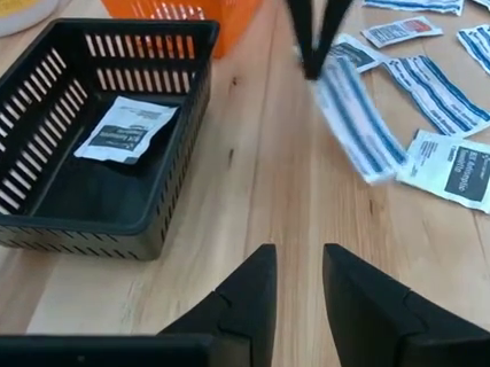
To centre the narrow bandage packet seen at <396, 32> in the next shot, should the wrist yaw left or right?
right

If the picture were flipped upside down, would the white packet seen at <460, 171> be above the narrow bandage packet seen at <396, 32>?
yes

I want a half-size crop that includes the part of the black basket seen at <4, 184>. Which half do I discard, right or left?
right

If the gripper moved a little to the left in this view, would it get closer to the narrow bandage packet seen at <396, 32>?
no

